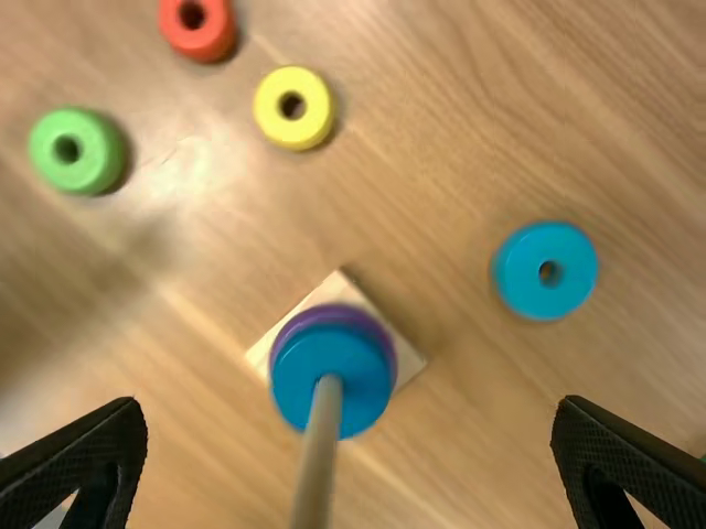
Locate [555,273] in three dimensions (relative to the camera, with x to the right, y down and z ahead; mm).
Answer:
(131, 5, 266)

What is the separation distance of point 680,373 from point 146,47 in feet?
1.342

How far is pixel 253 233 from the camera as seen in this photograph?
0.278m

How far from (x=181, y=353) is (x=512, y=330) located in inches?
8.82

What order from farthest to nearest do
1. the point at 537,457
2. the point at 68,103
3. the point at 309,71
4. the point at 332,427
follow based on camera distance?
1. the point at 537,457
2. the point at 68,103
3. the point at 309,71
4. the point at 332,427

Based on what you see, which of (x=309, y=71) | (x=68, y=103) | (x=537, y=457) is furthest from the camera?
(x=537, y=457)

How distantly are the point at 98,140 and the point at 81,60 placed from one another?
0.192ft

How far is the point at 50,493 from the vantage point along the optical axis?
6.7cm

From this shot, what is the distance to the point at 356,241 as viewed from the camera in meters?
0.278

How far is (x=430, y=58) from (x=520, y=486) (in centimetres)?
29.7

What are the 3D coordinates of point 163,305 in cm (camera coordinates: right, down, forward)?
(-12.2, 2.6, 28.7)

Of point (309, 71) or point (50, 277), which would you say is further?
point (50, 277)

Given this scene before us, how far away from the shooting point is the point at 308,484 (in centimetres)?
14.5

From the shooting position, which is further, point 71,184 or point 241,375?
point 241,375

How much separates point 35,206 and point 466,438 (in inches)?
12.97

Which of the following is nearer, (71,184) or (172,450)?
(71,184)

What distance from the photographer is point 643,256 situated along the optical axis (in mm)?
276

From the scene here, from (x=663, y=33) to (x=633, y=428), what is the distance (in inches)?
11.21

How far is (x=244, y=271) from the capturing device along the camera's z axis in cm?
28.2

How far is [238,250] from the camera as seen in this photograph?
0.920 ft

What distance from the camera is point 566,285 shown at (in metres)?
0.261

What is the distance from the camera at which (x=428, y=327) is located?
286 mm

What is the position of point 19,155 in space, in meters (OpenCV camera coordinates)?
(-0.211, -0.072, 0.273)
